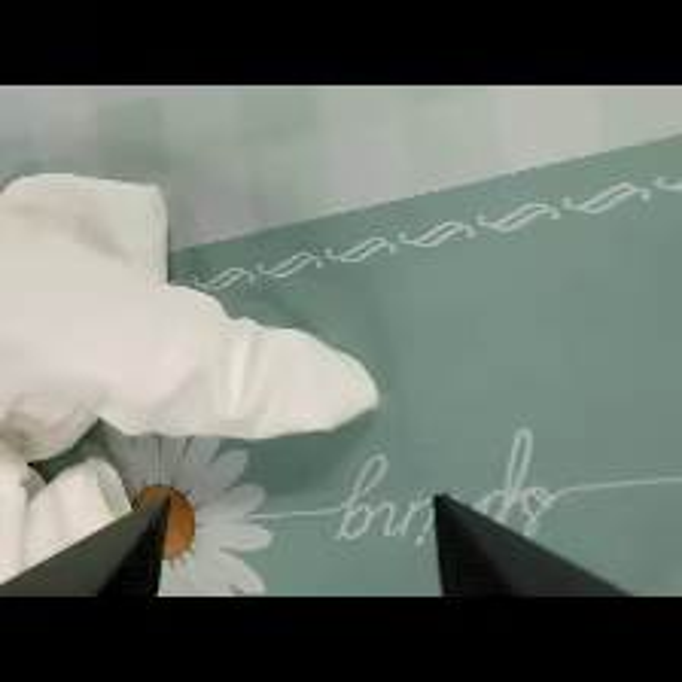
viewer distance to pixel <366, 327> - 33.0 cm
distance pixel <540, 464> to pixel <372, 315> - 10.0 cm
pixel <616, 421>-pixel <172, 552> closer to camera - pixel <616, 421>
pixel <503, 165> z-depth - 30.9 cm
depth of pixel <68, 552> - 15.2 cm
